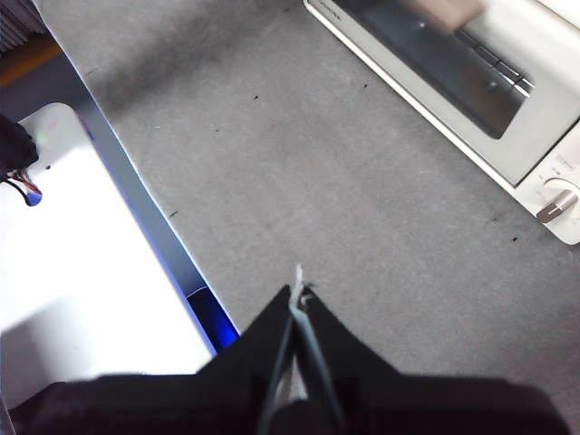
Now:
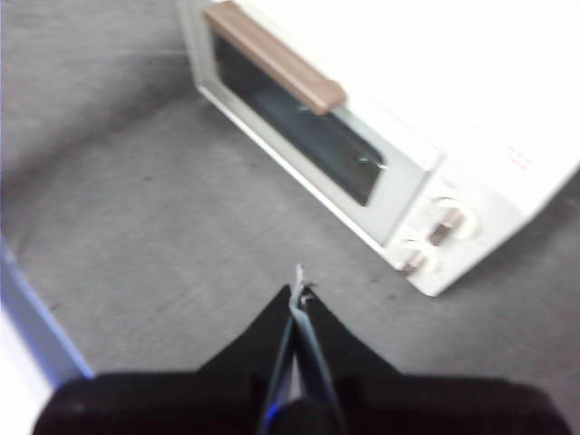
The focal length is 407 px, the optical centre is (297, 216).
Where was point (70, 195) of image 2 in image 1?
[184, 110]
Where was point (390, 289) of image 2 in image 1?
[515, 230]
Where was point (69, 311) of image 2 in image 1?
[184, 220]
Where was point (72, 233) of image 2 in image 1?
[186, 147]
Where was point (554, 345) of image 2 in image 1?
out of view
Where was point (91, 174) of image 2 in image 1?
[204, 90]
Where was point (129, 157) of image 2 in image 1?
[239, 74]
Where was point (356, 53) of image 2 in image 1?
out of view
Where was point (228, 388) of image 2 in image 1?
on the gripper
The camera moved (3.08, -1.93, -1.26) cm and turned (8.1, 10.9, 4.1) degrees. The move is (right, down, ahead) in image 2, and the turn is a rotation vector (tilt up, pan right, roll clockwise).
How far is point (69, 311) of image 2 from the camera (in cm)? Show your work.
Same point in image 1: (184, 220)
Lens distortion: small
Corrected for the turn = (184, 220) rotated by (-8.1, -10.9, -4.1) degrees = (95, 292)
Disparity in x = 95 - 69 = 26 px
Pixels from centre = 95 - 297 = -202 px
Depth = (focal length · move right - pixels from centre · move ahead) / disparity = (407 · 3.08 - (-202) · (-1.26)) / 26 = (1253.56 - 254.52) / 26 = 999.04 / 26 = 38.4 cm
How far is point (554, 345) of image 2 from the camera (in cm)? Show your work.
Same point in image 1: out of view, so can't triangulate
Depth by eye ≈ 40.5 cm
